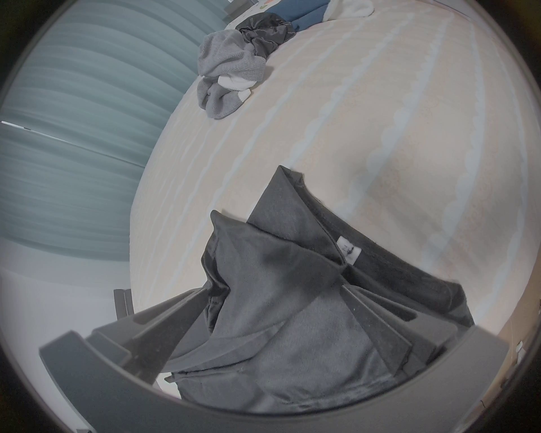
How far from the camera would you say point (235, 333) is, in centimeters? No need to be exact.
approx. 14 centimeters
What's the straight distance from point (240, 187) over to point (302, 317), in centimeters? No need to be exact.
approx. 16 centimeters
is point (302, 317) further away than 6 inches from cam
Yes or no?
no
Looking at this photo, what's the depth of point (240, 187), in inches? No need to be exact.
approx. 7 inches
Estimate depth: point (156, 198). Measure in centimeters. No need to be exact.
approx. 44 centimeters
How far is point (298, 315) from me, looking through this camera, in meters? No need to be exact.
approx. 0.11 meters
